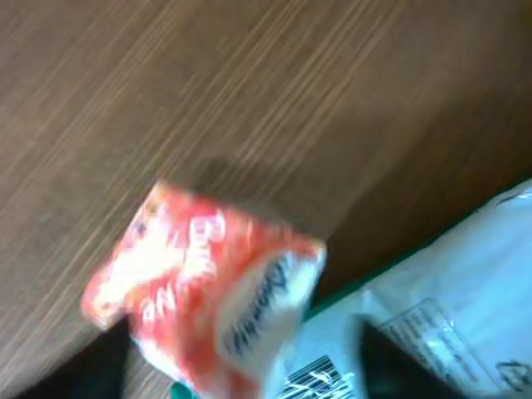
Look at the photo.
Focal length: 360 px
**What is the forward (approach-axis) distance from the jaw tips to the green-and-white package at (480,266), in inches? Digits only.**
1.0

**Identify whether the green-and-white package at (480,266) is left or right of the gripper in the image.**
right

